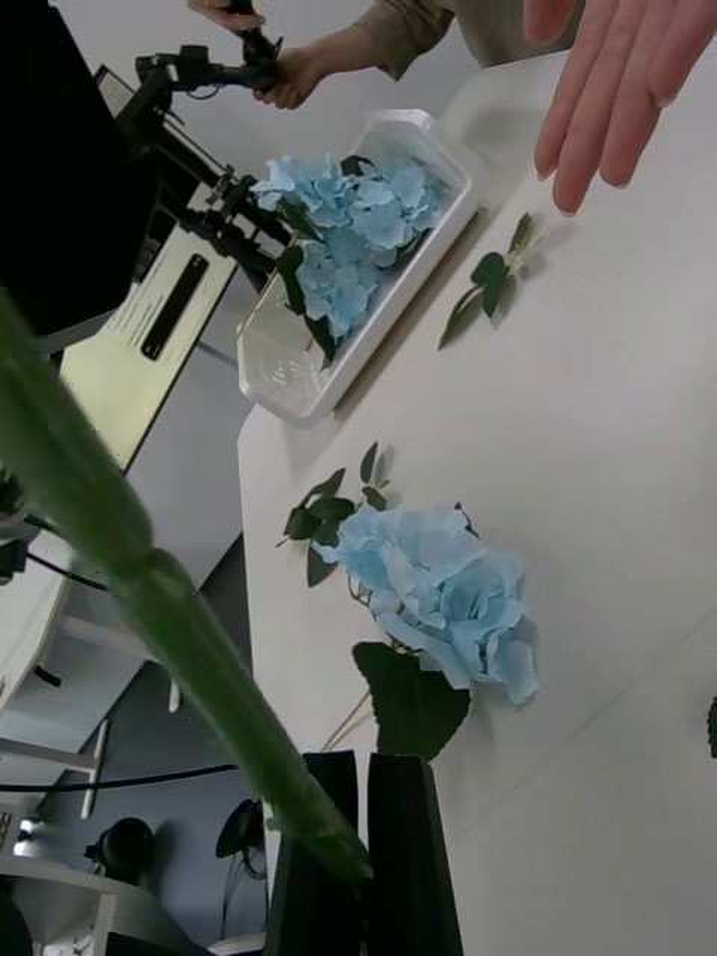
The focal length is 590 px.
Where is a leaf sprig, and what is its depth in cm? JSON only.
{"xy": [492, 277], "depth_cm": 56.2}
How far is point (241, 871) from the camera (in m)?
1.93
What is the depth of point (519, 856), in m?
0.30
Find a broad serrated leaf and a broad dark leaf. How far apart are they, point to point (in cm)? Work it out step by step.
Broad serrated leaf: at (466, 309), depth: about 59.6 cm
Broad dark leaf: at (369, 459), depth: about 60.4 cm
Difference across the image: about 18.1 cm
Depth difference = 60.4 - 59.6 = 0.8 cm
Total distance = sqrt(difference across the image^2 + depth difference^2) = sqrt(18.1^2 + 0.8^2) = 18.1 cm
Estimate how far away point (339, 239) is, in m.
0.75
